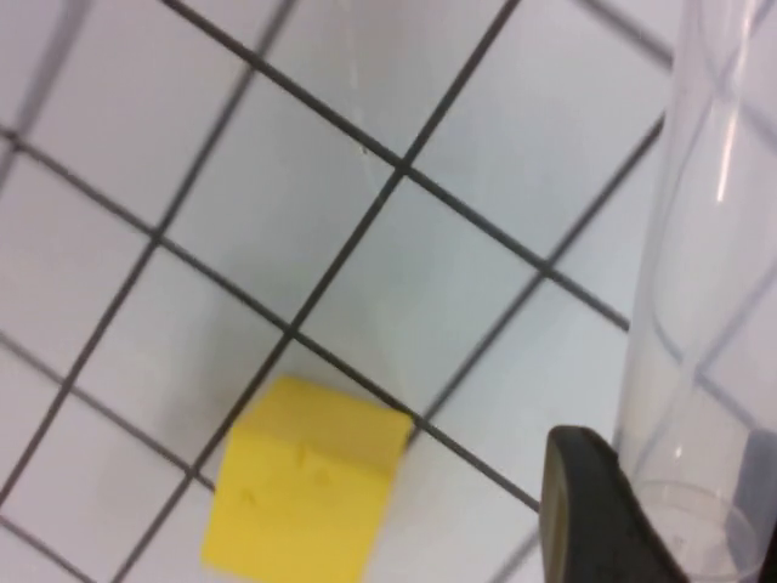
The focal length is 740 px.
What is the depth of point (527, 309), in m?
0.181
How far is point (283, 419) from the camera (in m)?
0.172
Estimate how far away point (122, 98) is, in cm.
18.7
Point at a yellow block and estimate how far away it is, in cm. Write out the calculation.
Location: (305, 487)
Edge pixels: (222, 464), (384, 512)
Span in pixels = sqrt((384 - 222)^2 + (512 - 464)^2) = 169 px
True span ≈ 3.7 cm
Distance = focal length * true span / span in pixels = 740 * 3.7 / 169 = 16.2 cm
